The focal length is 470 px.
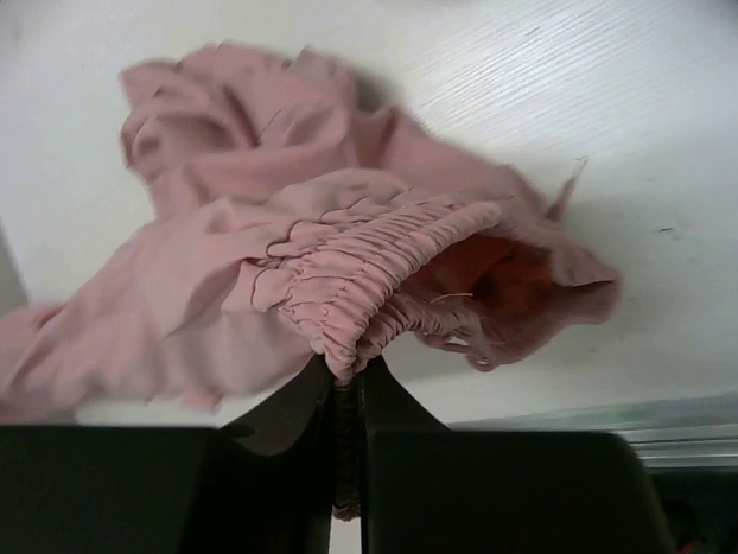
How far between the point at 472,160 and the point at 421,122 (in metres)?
0.058

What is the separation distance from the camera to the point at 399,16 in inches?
15.41

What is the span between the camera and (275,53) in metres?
0.459

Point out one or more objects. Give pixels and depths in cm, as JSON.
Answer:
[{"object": "gathered waistband", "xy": [349, 273], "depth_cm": 12.8}]

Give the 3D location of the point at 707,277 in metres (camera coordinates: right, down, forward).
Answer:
(0.238, 0.000, 0.322)

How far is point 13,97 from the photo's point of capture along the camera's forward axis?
0.709 meters

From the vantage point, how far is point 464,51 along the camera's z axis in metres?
0.371

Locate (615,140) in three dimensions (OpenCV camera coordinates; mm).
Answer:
(177, -98, 333)

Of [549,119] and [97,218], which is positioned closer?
[549,119]

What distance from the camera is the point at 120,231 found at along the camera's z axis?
2.143 feet

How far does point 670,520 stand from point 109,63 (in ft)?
2.496

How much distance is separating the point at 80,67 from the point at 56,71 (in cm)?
5.6

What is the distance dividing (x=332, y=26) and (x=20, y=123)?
582mm

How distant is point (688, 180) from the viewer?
316 mm

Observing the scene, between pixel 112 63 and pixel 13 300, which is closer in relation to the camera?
pixel 112 63

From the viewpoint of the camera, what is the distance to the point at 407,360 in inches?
18.09

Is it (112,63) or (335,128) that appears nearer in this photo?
(335,128)

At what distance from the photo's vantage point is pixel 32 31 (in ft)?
2.110
